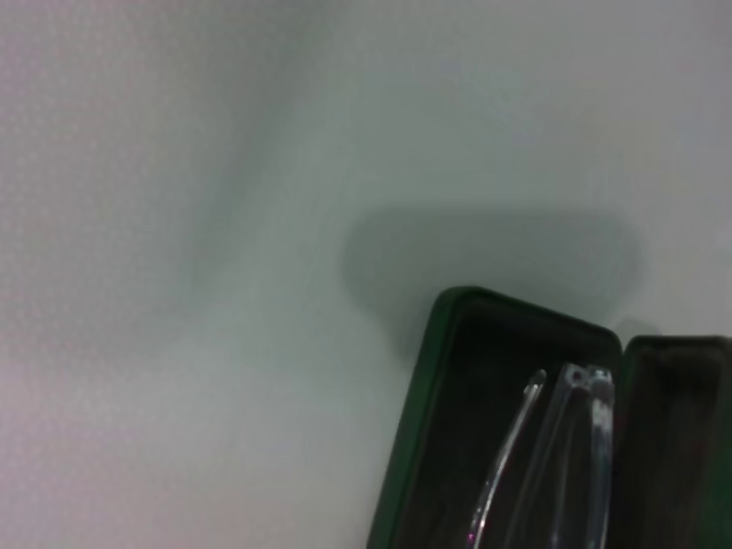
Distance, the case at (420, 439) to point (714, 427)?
0.081 m

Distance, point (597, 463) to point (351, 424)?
0.080 m

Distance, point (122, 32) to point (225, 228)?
0.063 m

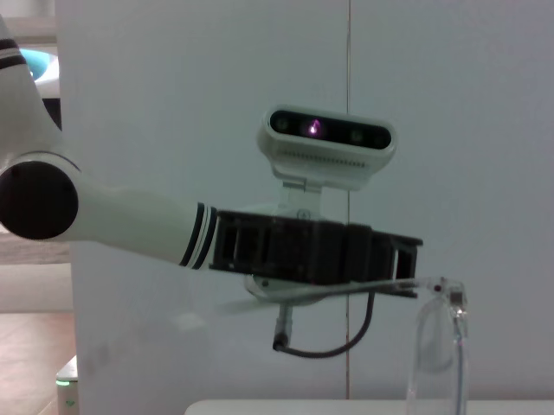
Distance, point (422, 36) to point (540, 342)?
0.458 m

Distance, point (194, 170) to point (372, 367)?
0.386 m

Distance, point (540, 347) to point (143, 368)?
0.576 m

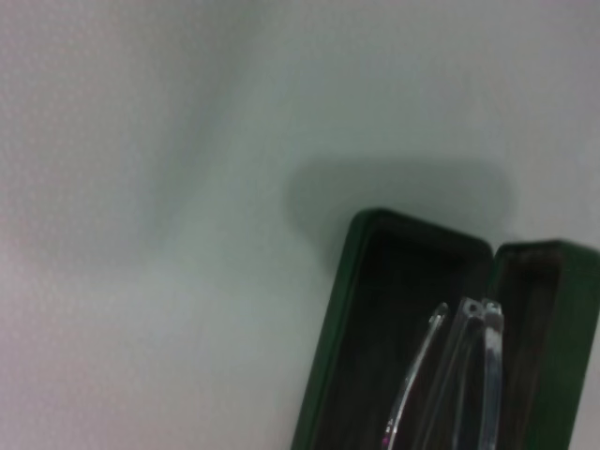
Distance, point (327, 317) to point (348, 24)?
0.130 m

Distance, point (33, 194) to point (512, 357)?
0.191 m

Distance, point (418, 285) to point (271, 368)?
0.073 m

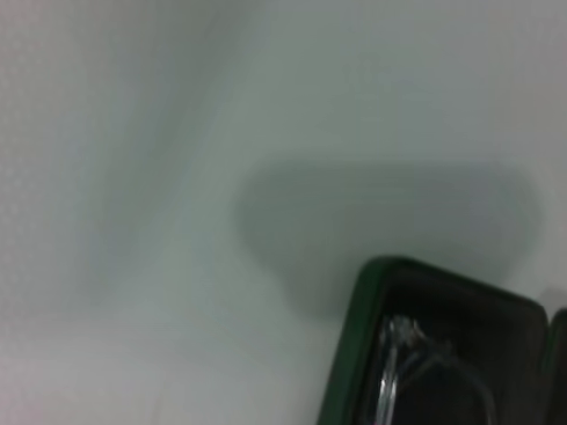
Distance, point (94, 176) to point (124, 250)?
0.024 m

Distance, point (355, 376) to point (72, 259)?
0.091 m

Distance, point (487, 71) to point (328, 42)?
0.063 m

